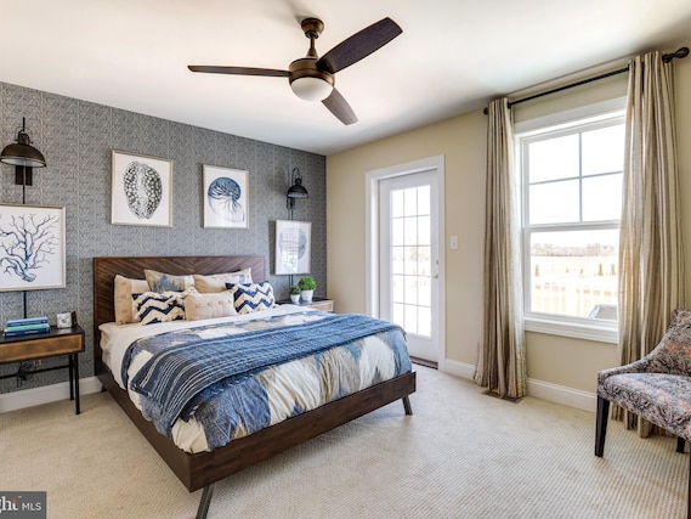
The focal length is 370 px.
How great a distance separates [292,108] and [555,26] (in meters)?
2.14

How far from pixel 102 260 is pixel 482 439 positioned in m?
3.43

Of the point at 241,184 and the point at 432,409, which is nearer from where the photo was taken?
the point at 432,409

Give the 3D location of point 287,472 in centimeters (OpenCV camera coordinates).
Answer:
(-33, 122, 212)

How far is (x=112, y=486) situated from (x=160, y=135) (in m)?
3.04

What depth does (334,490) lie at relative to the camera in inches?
76.6

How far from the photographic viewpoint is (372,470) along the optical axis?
2.11m

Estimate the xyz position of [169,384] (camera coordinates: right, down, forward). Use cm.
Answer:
(-91, 65, 191)

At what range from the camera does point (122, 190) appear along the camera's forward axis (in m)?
3.45

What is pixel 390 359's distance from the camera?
105 inches

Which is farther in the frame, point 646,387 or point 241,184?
point 241,184

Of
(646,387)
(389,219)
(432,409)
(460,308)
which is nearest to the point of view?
(646,387)

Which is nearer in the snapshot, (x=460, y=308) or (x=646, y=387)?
(x=646, y=387)

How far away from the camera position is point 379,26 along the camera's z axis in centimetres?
171

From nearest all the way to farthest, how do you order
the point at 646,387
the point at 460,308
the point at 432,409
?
the point at 646,387 < the point at 432,409 < the point at 460,308

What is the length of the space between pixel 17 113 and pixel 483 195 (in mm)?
4012

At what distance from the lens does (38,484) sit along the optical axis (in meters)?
2.04

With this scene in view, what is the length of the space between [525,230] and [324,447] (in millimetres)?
2441

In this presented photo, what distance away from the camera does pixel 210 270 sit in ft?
13.0

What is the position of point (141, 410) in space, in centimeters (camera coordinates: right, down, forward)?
(-122, 90, 221)

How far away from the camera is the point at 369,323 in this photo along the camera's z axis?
9.35ft

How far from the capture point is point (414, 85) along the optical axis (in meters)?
2.97

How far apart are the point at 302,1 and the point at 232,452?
7.78 feet
